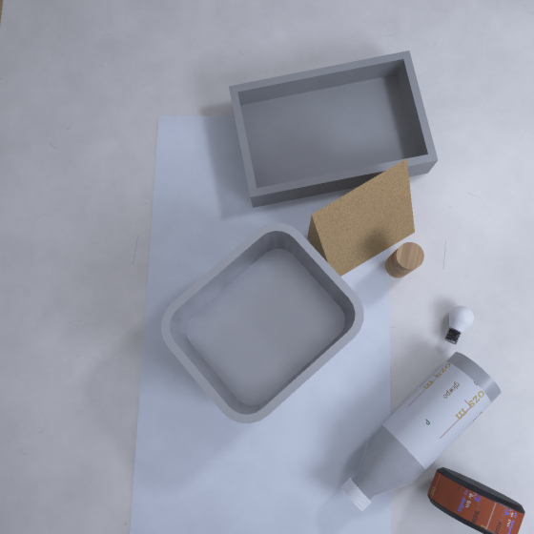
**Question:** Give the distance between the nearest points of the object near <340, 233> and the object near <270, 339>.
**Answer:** around 8 millimetres

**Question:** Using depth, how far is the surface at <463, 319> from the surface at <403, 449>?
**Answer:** around 153 millimetres

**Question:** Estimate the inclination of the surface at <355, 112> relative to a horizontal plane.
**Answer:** around 0 deg

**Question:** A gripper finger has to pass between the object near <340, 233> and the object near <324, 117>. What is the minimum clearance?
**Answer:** around 11 millimetres

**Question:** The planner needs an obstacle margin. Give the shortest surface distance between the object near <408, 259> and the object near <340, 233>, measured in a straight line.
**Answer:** around 9 millimetres

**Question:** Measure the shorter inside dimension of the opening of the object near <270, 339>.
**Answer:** around 123 millimetres

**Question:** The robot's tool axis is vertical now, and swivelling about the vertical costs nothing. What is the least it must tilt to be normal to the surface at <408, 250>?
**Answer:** around 0 deg

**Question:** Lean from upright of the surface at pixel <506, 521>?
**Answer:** around 68 deg

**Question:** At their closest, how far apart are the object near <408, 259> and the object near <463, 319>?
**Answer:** around 61 millimetres

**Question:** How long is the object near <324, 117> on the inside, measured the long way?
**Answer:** around 191 millimetres

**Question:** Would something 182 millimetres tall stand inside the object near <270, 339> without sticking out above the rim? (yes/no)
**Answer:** no

